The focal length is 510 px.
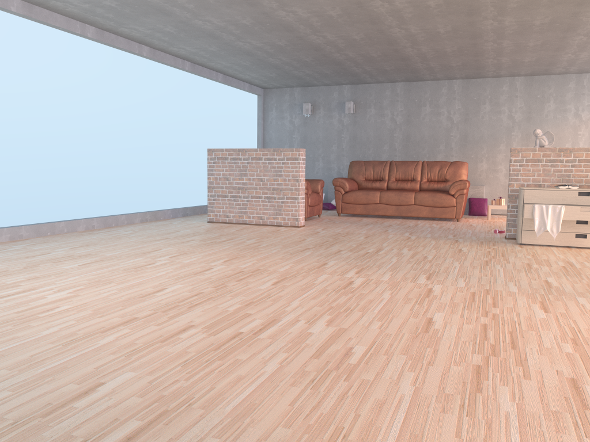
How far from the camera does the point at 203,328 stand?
2457 millimetres

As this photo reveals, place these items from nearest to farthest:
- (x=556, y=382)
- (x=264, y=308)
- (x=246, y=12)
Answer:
(x=556, y=382) < (x=264, y=308) < (x=246, y=12)

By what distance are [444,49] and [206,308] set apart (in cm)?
578

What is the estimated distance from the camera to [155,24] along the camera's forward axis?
6.07 m

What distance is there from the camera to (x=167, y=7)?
543cm

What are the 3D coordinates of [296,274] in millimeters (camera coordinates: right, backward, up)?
(11, -3750, -395)

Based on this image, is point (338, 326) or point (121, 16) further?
point (121, 16)

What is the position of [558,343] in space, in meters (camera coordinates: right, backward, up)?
(1.19, -2.31, -0.55)

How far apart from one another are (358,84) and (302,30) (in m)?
4.02

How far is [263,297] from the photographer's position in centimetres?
307

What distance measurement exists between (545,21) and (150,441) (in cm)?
608

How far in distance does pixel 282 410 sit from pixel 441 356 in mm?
817

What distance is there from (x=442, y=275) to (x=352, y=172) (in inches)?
219

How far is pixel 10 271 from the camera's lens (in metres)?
3.74

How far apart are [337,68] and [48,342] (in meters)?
7.25

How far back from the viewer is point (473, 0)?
5.07 m

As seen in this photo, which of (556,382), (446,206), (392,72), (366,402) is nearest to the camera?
(366,402)

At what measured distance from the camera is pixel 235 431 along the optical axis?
149 centimetres

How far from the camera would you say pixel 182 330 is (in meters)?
2.43

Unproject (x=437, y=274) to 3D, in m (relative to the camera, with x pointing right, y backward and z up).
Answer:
(1.07, -3.82, -0.40)

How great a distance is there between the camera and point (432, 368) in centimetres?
200

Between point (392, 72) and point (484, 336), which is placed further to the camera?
point (392, 72)

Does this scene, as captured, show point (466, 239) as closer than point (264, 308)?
No
